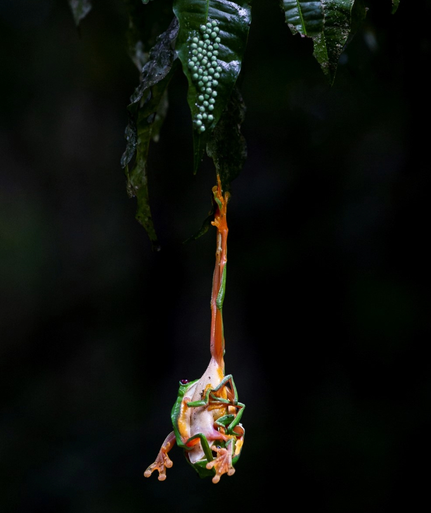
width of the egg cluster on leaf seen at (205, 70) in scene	1.6 cm
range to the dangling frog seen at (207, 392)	44.1 cm
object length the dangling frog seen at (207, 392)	16.3 cm
